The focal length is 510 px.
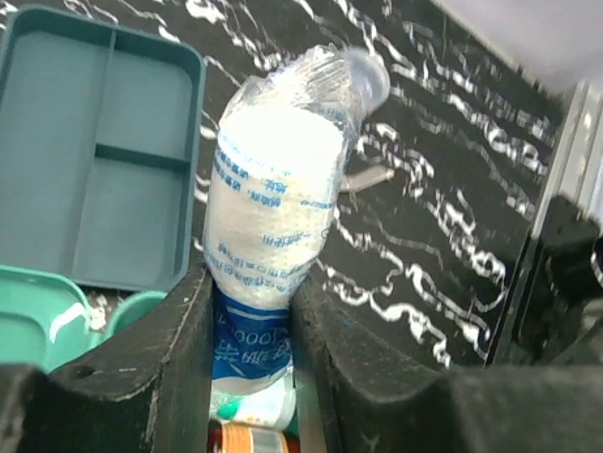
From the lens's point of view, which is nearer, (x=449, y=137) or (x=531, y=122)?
(x=449, y=137)

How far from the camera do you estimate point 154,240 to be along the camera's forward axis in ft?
1.28

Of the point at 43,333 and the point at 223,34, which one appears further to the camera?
the point at 223,34

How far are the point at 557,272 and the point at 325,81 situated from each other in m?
0.50

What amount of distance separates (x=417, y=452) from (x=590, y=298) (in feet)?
1.83

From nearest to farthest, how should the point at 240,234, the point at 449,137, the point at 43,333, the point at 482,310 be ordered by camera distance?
the point at 240,234, the point at 43,333, the point at 482,310, the point at 449,137

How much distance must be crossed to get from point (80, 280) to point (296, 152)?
29.4cm

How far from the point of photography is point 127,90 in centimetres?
41.7

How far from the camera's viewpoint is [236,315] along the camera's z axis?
128mm

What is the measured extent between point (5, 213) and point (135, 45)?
0.17m

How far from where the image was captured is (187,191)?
0.39m

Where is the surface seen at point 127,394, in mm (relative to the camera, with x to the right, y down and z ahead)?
(-20, 19, 56)

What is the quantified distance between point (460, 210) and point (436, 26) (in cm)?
23.5

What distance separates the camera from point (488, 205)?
0.56m

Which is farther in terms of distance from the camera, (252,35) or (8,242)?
(252,35)

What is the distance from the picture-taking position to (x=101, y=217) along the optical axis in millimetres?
377

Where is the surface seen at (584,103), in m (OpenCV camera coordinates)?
(0.368, -0.160, 0.691)

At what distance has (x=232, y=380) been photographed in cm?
14.1

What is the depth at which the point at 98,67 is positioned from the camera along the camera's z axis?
0.41 metres

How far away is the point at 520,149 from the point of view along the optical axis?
2.017 ft

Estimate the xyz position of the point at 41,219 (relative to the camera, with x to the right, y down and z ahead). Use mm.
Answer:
(-190, -5, 358)

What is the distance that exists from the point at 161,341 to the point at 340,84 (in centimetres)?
6.6

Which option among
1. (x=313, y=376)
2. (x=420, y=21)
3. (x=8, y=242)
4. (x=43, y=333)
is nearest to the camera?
(x=313, y=376)
